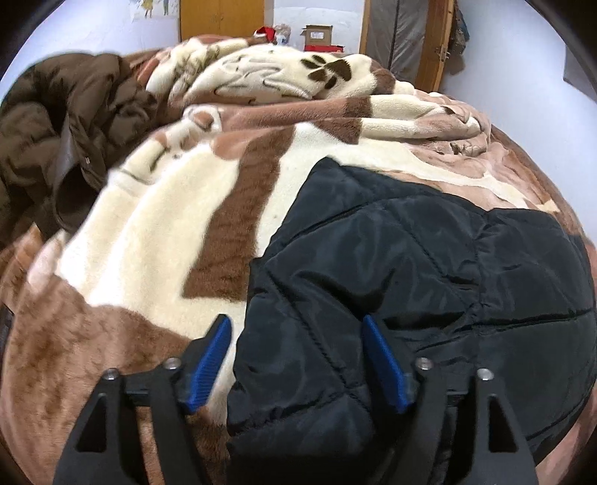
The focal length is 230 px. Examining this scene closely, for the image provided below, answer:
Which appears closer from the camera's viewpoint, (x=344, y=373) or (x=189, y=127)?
(x=344, y=373)

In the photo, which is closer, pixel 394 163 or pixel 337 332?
pixel 337 332

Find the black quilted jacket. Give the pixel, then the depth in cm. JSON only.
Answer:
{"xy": [410, 269], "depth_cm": 11.9}

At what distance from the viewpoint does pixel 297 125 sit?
351 mm

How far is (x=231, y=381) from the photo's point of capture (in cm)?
14.3

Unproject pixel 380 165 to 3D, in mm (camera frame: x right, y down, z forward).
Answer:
(139, -147, 333)

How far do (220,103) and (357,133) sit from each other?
0.308m

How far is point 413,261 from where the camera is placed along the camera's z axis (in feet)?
0.397

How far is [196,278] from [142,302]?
0.058 metres

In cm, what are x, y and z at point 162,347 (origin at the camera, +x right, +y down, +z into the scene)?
(-10.9, 7.5, 15.4)

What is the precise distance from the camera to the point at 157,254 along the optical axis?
206 mm

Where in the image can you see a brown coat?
(63, 127)

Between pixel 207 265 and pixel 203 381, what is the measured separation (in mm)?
152

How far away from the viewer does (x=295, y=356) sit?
0.325 feet

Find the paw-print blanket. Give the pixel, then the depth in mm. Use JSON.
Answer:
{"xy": [156, 239], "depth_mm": 215}

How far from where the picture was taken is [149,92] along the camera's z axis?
0.325 m

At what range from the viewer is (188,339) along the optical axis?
0.162 metres

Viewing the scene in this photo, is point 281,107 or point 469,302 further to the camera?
point 281,107

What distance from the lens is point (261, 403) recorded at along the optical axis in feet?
0.292

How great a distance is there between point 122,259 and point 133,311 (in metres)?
0.064
